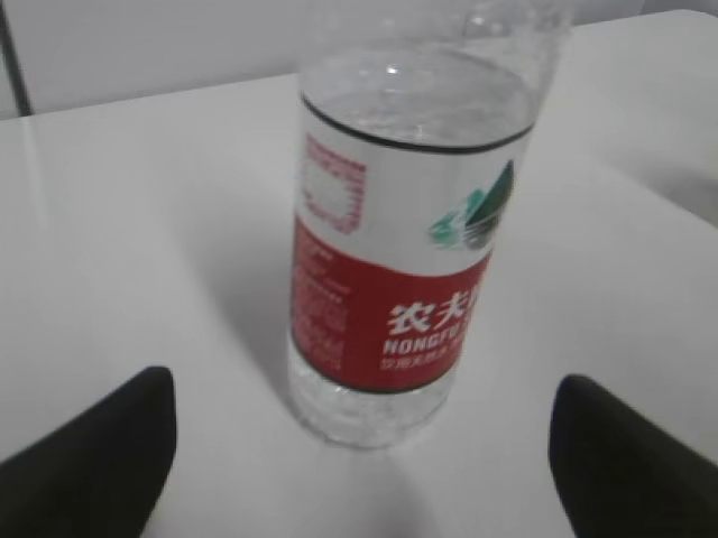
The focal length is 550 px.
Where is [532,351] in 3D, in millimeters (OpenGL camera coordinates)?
(70, -40, -222)

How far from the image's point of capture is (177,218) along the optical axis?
0.285 metres

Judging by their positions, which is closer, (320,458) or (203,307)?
(320,458)

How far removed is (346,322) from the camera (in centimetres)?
15.9

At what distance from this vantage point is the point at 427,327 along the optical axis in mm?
159

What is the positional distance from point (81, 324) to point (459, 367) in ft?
0.496

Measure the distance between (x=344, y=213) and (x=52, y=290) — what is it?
162 millimetres

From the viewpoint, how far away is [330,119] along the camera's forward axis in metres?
0.130

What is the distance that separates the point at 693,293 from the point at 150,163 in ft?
0.968

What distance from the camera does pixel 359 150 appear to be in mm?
130

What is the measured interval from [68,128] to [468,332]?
0.949 feet

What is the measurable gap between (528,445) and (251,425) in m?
0.094

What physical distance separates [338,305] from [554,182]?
0.731 feet

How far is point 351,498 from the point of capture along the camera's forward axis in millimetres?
170

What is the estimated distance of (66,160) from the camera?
32.6cm

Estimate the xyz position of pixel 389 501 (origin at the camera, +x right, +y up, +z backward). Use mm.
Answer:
(9, -77, -170)

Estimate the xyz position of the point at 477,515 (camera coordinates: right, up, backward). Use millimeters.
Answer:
(36, -80, -168)

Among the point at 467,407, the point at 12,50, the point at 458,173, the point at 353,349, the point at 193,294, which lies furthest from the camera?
the point at 12,50

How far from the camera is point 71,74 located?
0.377 metres

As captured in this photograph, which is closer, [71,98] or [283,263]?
[283,263]

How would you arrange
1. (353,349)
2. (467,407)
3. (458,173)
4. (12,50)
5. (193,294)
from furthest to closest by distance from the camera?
(12,50), (193,294), (467,407), (353,349), (458,173)

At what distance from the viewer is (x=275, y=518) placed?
0.164m

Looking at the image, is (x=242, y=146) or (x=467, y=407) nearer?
(x=467, y=407)
